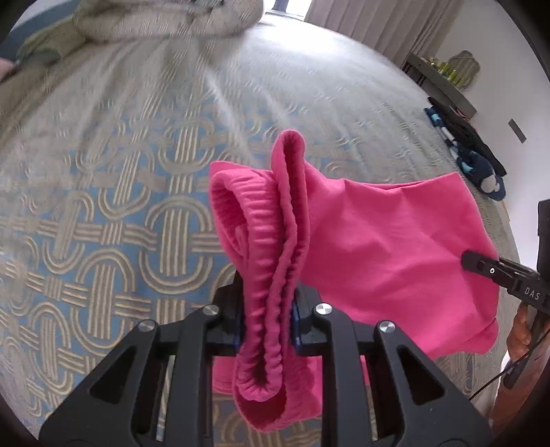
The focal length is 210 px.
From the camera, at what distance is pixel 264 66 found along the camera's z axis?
0.35 meters

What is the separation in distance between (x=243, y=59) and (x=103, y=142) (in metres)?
0.33

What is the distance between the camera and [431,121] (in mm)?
482

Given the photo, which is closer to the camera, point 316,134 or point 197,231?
point 197,231

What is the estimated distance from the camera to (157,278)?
0.15 meters

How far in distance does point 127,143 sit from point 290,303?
0.827ft

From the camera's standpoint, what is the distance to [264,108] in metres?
0.28

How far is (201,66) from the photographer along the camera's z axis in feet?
1.04

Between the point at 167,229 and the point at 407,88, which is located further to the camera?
the point at 407,88

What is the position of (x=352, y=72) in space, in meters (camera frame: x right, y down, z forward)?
(0.254, -0.442, 0.482)

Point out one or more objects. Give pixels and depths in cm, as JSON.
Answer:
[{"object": "patterned bedspread", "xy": [103, 224], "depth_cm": 15.6}]

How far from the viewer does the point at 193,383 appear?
0.04 m

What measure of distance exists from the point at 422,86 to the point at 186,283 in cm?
308.3

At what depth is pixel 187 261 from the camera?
0.528 feet

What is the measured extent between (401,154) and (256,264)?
36.9cm

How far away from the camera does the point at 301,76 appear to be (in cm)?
36.5

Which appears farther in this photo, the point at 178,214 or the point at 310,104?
the point at 310,104

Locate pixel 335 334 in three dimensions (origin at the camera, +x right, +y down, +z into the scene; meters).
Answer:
(0.023, 0.039, 0.063)
